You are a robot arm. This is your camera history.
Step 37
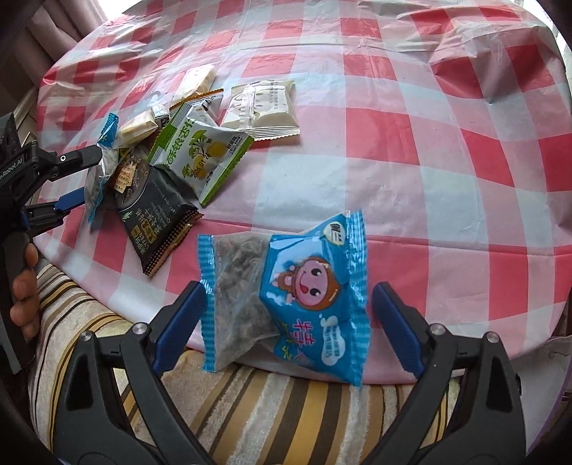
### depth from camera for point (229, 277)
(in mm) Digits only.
100

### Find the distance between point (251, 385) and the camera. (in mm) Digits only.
90

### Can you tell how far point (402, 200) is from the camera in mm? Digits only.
130

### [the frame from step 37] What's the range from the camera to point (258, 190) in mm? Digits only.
146

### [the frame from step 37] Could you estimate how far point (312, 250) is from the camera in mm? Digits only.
90

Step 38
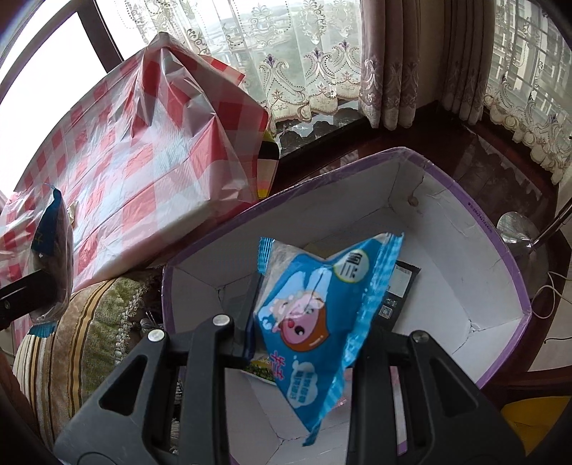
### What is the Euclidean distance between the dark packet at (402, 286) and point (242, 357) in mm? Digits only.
233

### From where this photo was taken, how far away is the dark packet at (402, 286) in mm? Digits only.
236

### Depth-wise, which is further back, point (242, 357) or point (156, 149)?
point (156, 149)

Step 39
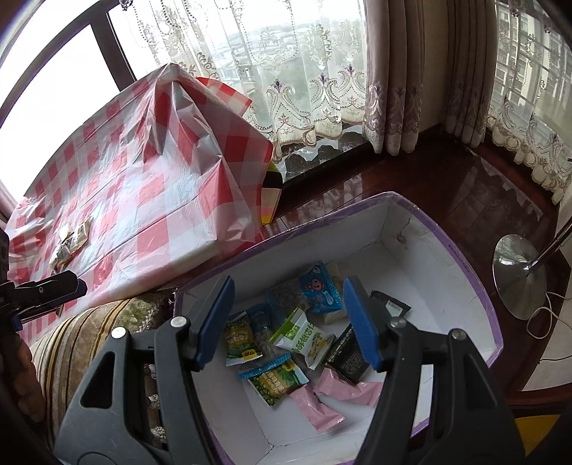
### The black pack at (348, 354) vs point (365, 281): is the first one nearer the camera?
Yes.

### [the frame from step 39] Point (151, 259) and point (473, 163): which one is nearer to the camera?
point (151, 259)

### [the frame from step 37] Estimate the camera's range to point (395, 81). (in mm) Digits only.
172

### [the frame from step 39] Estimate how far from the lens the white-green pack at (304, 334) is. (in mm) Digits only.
248

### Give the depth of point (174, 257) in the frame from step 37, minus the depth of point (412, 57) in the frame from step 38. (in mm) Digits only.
-484

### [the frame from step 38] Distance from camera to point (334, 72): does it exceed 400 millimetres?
Yes.

